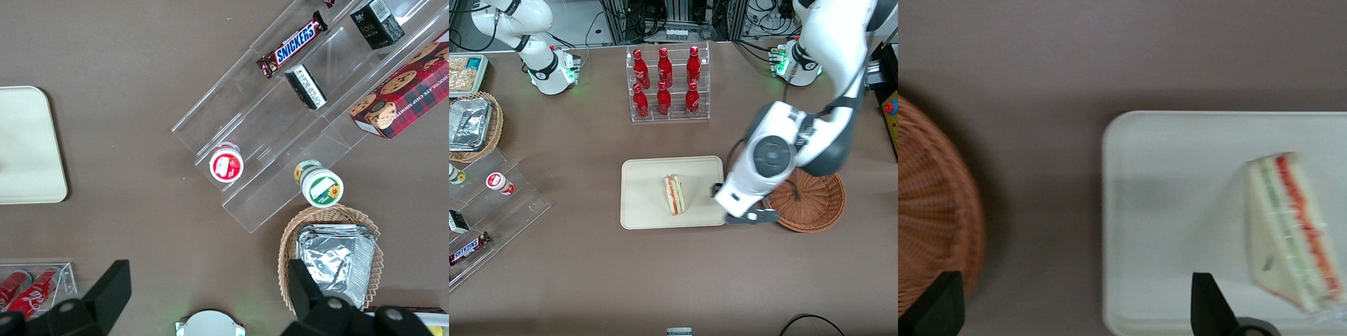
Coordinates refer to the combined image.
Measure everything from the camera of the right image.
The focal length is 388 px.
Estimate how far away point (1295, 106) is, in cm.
38.2
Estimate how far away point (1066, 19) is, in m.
0.362
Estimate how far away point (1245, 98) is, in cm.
38.0
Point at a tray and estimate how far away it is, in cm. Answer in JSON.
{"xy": [1167, 208], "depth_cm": 41.2}
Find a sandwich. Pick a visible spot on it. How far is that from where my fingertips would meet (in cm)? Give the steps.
Where the fingertips would meet: at (1080, 276), depth ≈ 16.3 cm
Sandwich: at (1291, 231), depth ≈ 35.4 cm
Forward = object depth - fingertip depth = 35.4 - 16.3 = 19.1 cm
Right of the fingertips ≈ 18.0 cm
Down from the fingertips ≈ 2.0 cm
Straight-line distance = √(forward² + right² + down²) = √(19.1² + 18.0² + 2.0²) = 26.3 cm
